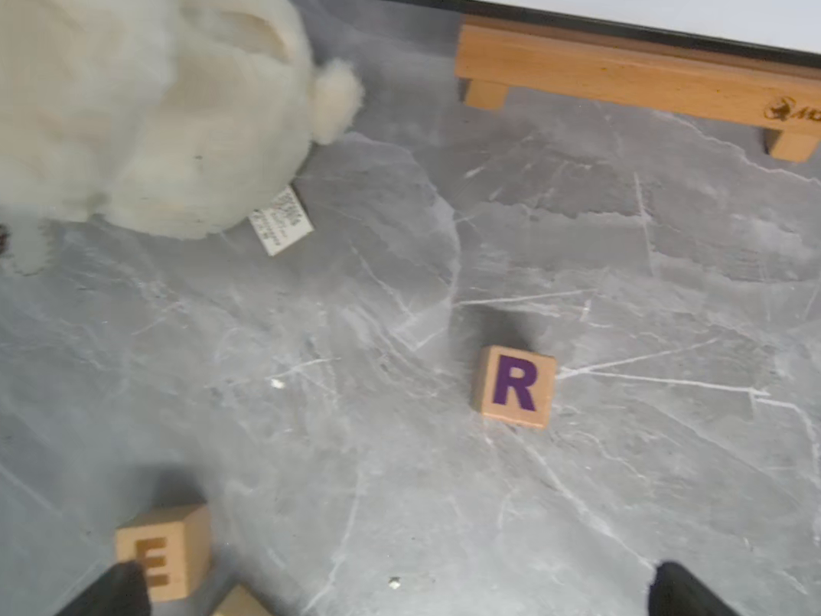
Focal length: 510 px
How far is the wooden stand at pixel [809, 105] beyond where the jaws currently end, along the gripper axis (millimetres)?
Answer: 156 mm
With depth held fixed, what translation aligns the gripper with the wooden stand at pixel [809, 105] (millimetres)?
Answer: Right 164 mm and up 60 mm
